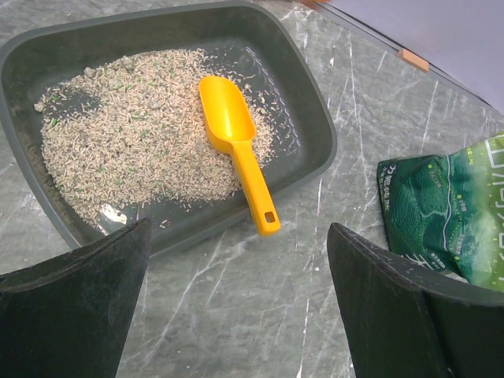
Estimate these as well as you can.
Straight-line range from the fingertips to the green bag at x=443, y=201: fifteen inches.
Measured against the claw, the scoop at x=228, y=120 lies left.
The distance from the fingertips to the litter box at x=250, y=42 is fifteen inches.
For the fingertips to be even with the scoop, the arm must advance nine inches.
